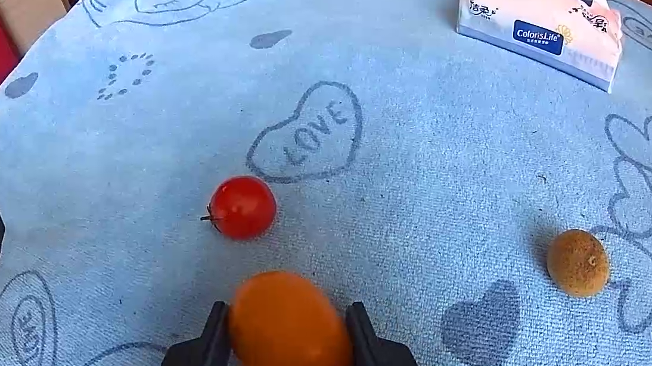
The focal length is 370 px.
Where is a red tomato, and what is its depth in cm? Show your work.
Position in the image: (244, 208)
Endpoints: (208, 207), (276, 207)
Size in pixels = 276 - 208 = 68 px
Actual size ≈ 2.9 cm
Depth = focal length * actual size / size in pixels = 370 * 2.9 / 68 = 15.8 cm
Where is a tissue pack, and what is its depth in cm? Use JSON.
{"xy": [543, 22], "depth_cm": 17.3}
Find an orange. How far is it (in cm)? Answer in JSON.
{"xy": [290, 335], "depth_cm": 10.1}
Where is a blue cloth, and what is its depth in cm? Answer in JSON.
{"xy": [409, 130], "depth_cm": 17.9}
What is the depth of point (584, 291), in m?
0.101
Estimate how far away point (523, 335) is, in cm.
10.9
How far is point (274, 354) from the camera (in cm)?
10.0
